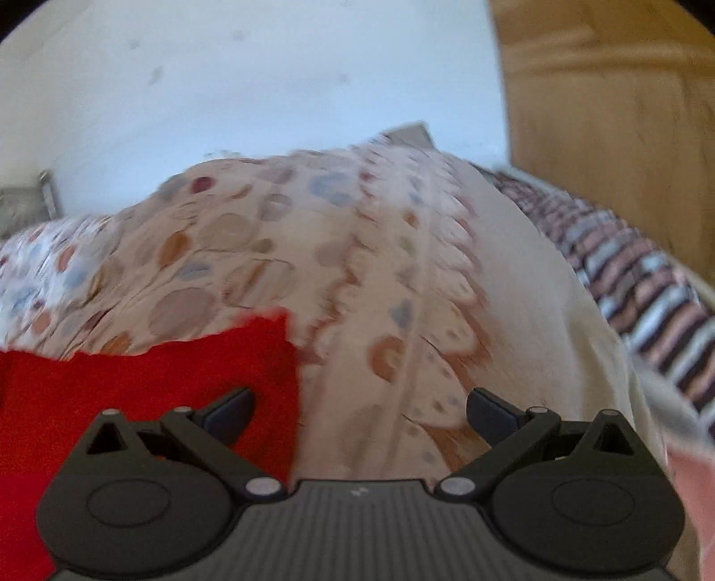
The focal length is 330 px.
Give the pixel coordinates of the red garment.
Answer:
(156,375)

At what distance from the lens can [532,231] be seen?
325 mm

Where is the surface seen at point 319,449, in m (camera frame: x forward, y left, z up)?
(0.141, 0.019, -0.063)

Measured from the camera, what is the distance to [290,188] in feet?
1.44

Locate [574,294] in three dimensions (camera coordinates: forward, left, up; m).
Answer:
(0.244, -0.184, 0.014)

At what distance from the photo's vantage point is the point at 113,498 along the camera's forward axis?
4.1 centimetres

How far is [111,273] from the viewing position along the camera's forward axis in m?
0.39

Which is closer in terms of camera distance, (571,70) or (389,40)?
(571,70)

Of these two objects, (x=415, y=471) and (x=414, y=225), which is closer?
(x=415, y=471)

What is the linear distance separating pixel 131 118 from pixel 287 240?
1369mm

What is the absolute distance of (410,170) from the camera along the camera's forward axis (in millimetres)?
422

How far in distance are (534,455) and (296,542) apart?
0.06 metres

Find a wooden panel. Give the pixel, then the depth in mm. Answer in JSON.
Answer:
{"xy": [603, 111], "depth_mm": 481}

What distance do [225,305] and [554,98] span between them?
956 mm

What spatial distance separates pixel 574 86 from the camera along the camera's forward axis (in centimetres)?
54.4

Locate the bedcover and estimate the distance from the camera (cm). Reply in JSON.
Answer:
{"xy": [267, 250], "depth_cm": 35.0}

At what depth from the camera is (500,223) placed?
1.068 ft

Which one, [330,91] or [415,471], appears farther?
[330,91]

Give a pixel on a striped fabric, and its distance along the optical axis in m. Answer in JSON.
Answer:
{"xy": [634, 277], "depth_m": 0.252}

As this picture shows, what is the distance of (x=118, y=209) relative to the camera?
124.0cm

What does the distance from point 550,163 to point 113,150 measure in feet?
5.78
